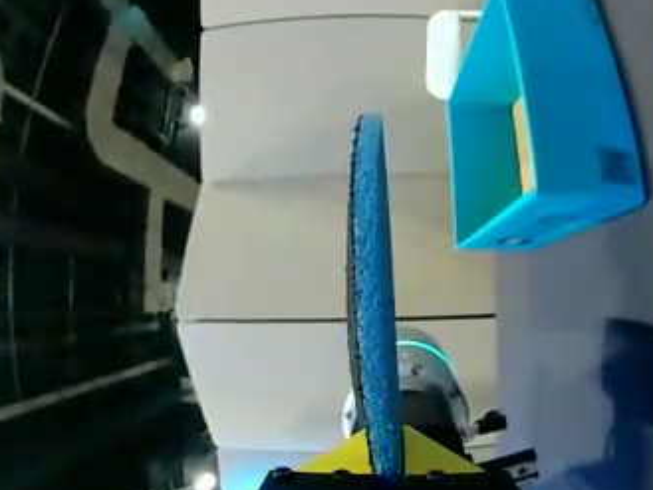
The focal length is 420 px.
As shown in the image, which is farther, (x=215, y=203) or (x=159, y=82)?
(x=159, y=82)

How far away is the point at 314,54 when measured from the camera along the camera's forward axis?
1.88 metres

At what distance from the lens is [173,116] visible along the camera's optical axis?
5.37 m

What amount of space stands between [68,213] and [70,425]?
7.336 feet

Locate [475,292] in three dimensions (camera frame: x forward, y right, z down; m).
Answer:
(1.663, 0.620, 0.197)

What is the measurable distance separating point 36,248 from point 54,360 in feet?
3.72

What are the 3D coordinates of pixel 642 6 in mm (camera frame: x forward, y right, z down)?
(308, 331, -278)

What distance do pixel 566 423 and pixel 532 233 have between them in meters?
0.30

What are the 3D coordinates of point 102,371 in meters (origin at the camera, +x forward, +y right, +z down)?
(4.265, -2.697, 1.409)

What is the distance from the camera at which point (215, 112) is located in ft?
6.52

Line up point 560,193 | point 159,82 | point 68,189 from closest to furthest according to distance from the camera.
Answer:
point 560,193 < point 68,189 < point 159,82

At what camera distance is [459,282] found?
169.1 cm

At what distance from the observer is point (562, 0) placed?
398 mm

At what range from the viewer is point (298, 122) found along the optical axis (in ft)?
6.45

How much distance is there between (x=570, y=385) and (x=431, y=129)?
159.9cm

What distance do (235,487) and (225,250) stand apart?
1234 mm

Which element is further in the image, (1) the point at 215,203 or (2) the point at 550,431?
(1) the point at 215,203

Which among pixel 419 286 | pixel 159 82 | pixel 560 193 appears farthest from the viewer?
pixel 159 82

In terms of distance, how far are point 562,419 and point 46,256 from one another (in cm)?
446.1

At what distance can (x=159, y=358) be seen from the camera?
17.357 feet

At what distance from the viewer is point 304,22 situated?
183.5cm

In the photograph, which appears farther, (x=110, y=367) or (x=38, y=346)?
(x=110, y=367)

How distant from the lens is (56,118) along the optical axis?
3.57m
